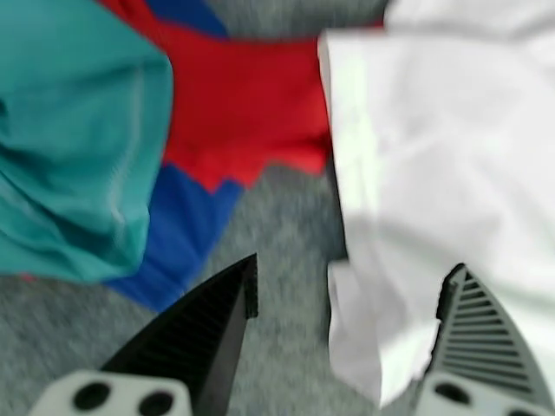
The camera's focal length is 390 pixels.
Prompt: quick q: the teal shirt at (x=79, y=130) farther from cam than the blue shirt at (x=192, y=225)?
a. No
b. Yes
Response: a.

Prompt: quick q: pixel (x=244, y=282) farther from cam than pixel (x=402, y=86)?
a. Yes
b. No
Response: b.

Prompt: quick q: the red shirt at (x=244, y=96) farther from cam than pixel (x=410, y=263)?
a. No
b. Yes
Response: a.

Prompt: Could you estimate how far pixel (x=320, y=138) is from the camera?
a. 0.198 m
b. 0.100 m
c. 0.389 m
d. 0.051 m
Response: a.

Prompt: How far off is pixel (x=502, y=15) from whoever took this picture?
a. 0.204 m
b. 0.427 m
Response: a.

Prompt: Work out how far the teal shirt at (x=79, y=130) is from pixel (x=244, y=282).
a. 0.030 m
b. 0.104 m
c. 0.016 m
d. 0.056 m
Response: b.

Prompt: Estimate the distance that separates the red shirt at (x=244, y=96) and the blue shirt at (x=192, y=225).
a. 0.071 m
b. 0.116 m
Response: a.

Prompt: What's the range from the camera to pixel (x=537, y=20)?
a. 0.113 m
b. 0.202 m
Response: b.

